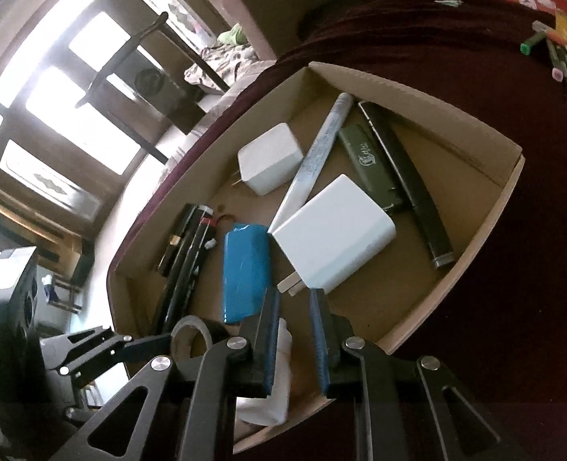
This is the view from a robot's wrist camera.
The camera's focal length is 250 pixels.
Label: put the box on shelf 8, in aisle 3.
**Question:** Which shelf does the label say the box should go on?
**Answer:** The label says the box should go on shelf 8.

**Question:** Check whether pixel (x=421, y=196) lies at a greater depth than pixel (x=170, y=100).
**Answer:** no

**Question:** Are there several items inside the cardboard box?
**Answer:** Yes, the box holds several items.

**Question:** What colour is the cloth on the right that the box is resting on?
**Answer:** Dark reddish brown

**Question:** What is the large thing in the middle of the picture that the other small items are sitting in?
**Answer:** It is an open, shallow cardboard box.

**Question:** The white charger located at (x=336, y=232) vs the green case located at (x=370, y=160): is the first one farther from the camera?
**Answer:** no

